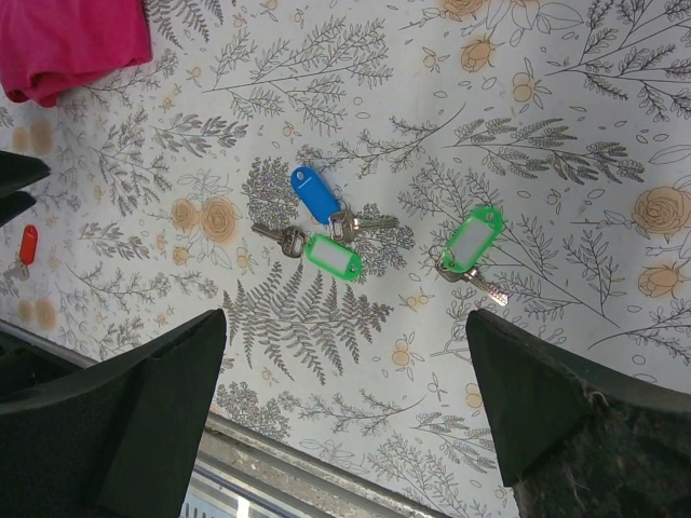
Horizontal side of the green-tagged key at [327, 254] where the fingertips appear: right
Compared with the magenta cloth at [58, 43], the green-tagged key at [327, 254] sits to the right in the photo.
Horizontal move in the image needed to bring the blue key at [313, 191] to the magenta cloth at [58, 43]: left.
